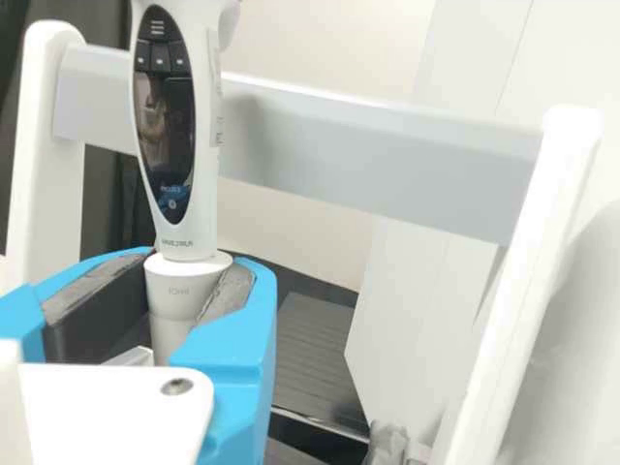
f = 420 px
Q: which one closer to camera, the spot at (10, 230) or the pipette seen at (170, 136)?
A: pipette seen at (170, 136)
Q: Is the spot at (18, 156) out past 370 mm from the camera? (Y/N)
A: N
Q: Find the real distance, not the image one, between the spot at (10, 230) and the pipette seen at (170, 136). In mm, please. Digits only.
A: 193
